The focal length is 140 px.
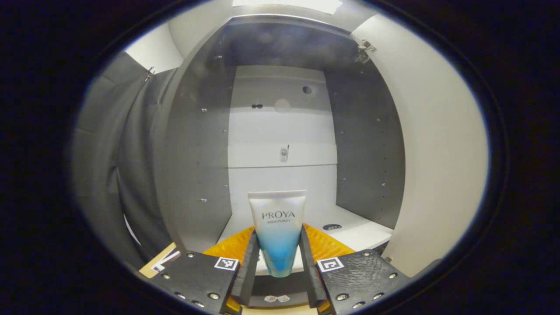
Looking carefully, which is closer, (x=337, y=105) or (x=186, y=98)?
(x=186, y=98)

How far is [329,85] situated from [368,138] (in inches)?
13.13

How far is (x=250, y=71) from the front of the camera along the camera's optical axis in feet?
1.58

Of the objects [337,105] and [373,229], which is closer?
[373,229]

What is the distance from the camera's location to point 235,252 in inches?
3.14

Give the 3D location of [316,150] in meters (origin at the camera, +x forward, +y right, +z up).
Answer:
(0.485, 0.138, 0.031)

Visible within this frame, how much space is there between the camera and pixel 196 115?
20.8cm

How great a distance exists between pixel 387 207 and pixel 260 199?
0.29 meters

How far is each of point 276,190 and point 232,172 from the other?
0.511 ft

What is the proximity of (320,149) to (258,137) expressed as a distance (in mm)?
222

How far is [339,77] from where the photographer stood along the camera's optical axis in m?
0.39

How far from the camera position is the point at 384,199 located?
9.32 inches

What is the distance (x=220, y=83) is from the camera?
0.31 metres

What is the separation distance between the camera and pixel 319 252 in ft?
0.25

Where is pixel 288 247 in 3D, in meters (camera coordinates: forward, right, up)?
(0.105, 0.009, -0.094)

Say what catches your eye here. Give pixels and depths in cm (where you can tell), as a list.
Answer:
- white cabinet floor (363, 232): 22.7 cm
- white-and-blue tube (277, 232): 10.6 cm
- small phone-shaped sticker (284, 154): 46.5 cm
- small dark round sticker (332, 227): 29.0 cm
- cabinet door (437, 166)
- wooden table (154, 264)

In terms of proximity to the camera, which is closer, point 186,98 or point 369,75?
point 186,98

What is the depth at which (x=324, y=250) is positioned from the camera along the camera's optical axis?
0.08 meters
